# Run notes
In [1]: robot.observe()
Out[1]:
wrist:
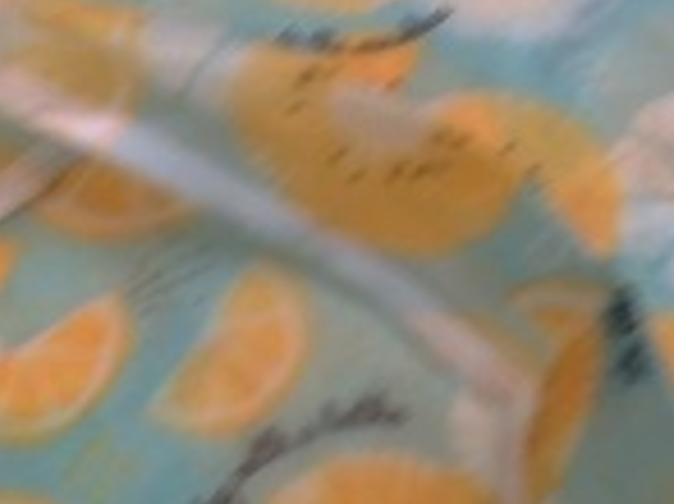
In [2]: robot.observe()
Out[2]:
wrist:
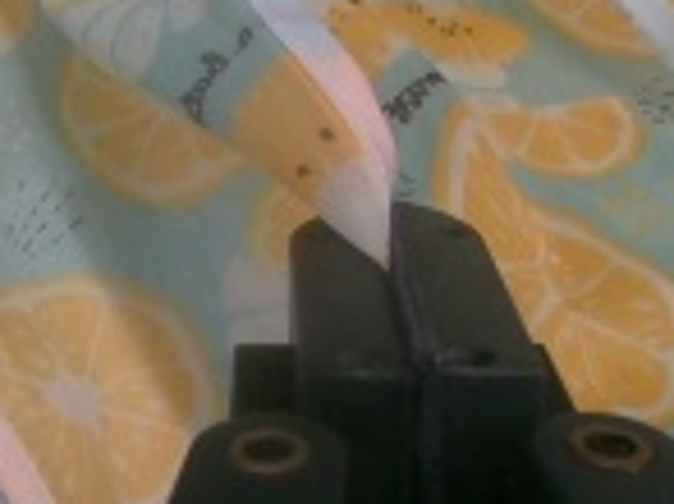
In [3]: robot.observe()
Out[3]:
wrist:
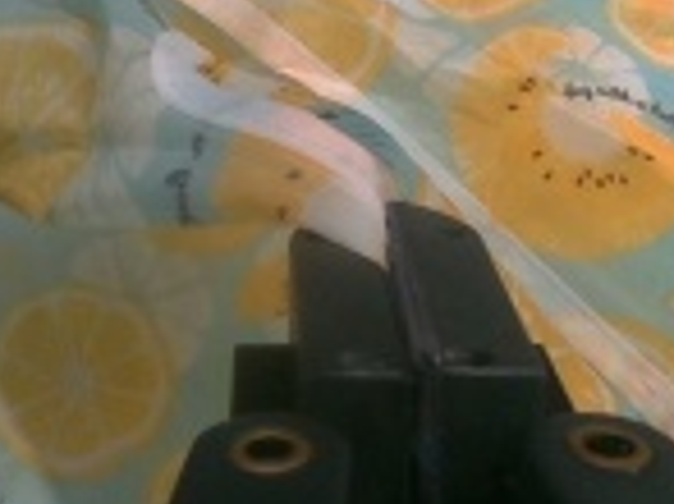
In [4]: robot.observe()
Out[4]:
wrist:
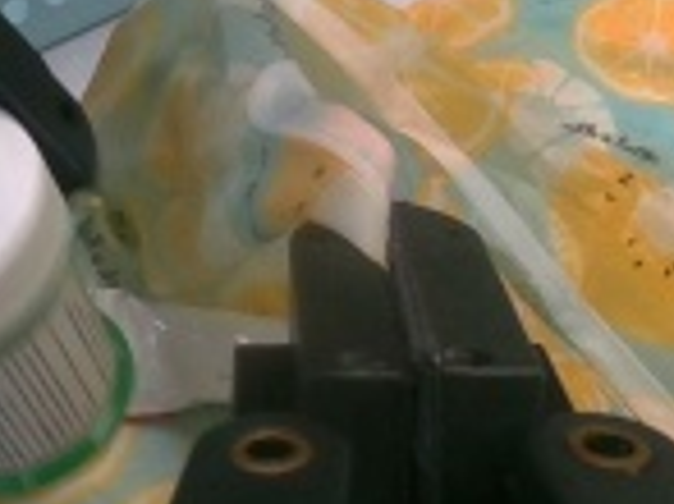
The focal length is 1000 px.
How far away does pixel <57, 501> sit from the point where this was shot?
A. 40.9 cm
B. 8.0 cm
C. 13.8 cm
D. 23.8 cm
D.

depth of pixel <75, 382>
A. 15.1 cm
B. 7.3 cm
A.

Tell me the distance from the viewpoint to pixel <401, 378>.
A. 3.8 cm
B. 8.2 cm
B.

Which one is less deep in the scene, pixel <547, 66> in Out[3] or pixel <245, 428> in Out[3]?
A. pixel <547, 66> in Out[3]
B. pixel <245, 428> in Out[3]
B.

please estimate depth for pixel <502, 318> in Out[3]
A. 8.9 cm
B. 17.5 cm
A.

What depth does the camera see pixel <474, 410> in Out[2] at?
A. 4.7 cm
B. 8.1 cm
B.

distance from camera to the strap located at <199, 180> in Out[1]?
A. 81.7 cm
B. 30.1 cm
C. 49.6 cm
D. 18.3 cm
D.

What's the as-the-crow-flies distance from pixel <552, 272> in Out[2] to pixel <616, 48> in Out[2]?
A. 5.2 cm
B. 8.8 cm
A.

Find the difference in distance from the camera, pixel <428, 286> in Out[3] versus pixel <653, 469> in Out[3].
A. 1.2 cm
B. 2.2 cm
B.

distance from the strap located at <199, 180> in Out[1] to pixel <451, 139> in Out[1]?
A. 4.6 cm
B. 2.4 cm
A.

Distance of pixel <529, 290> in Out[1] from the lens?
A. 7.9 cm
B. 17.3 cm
B.

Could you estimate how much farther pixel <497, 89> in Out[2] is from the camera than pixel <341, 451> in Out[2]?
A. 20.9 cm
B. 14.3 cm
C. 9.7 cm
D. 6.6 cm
B.

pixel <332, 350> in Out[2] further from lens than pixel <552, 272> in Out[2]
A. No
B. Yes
A.

